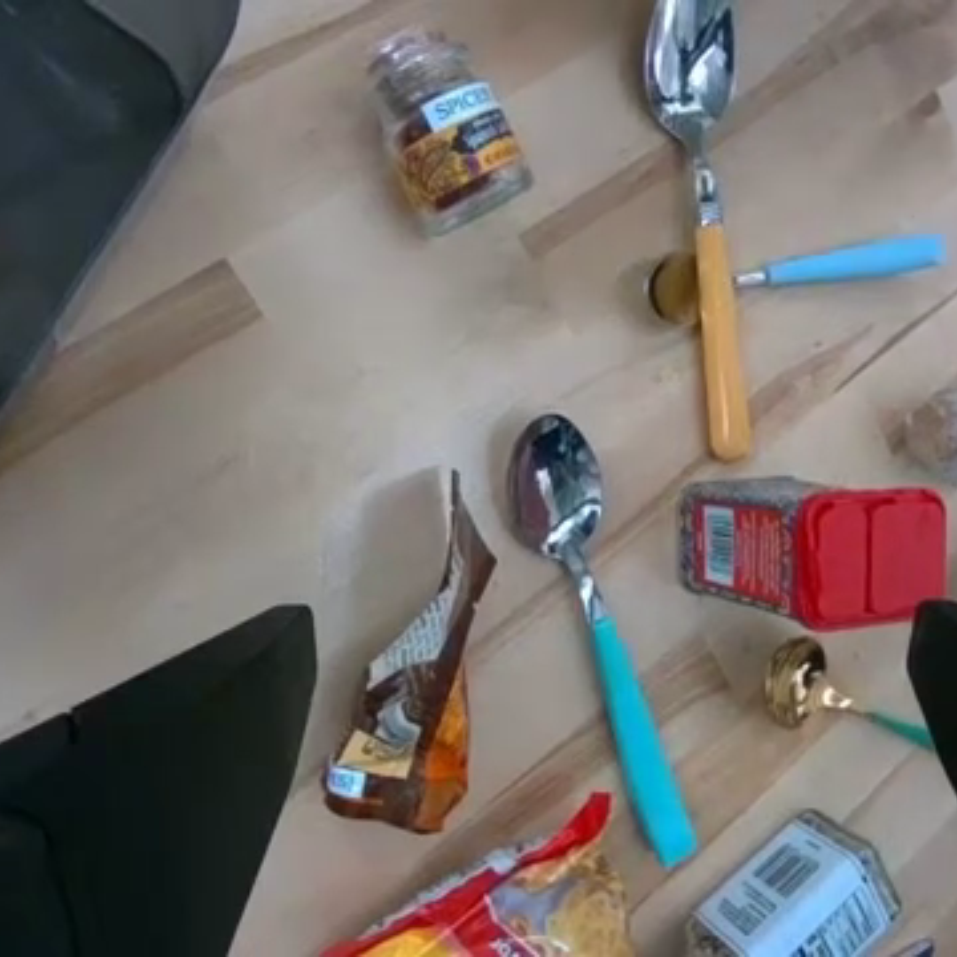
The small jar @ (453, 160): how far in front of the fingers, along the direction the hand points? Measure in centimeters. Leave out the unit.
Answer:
19.5
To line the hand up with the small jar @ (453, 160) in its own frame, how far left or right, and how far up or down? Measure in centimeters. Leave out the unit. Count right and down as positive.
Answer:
(-3.8, -5.9)
